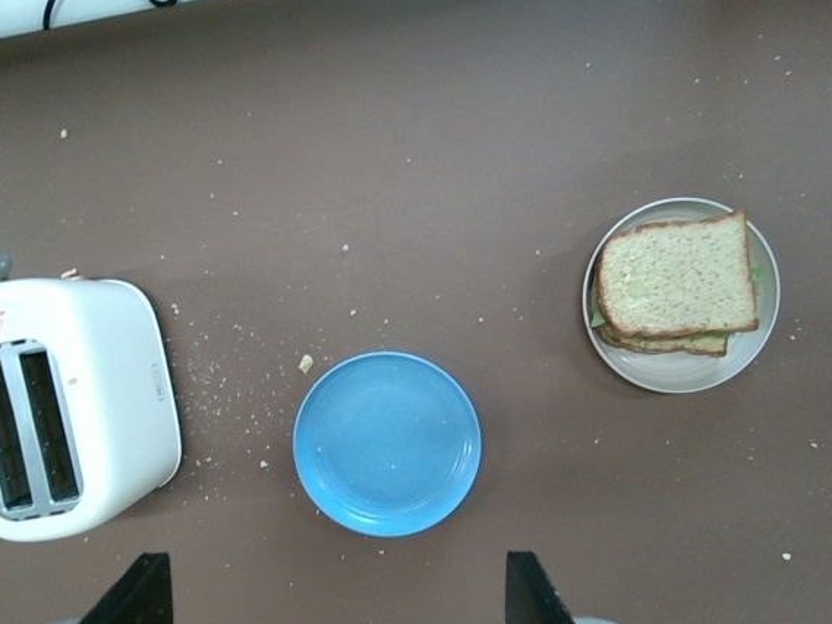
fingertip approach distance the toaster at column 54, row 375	0.300 m
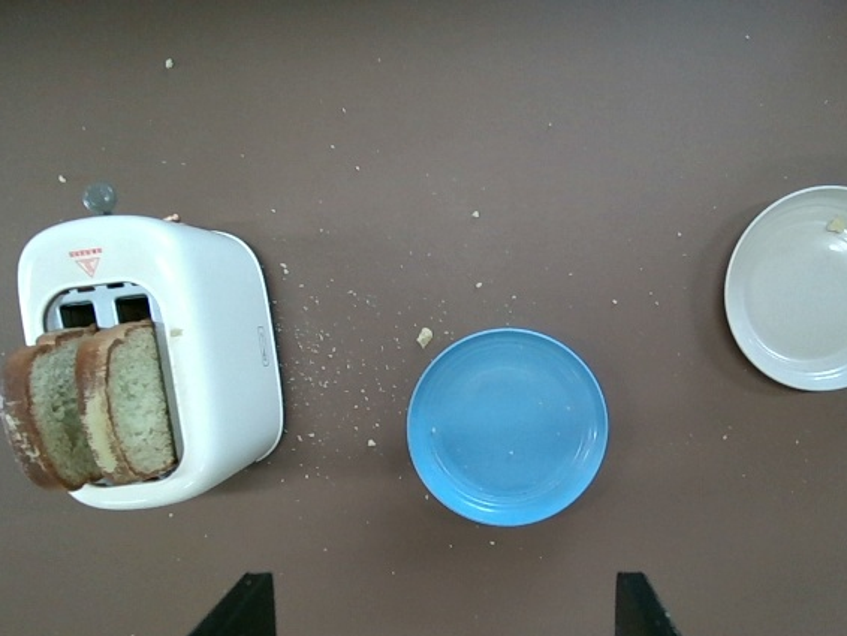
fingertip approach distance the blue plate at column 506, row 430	0.424 m
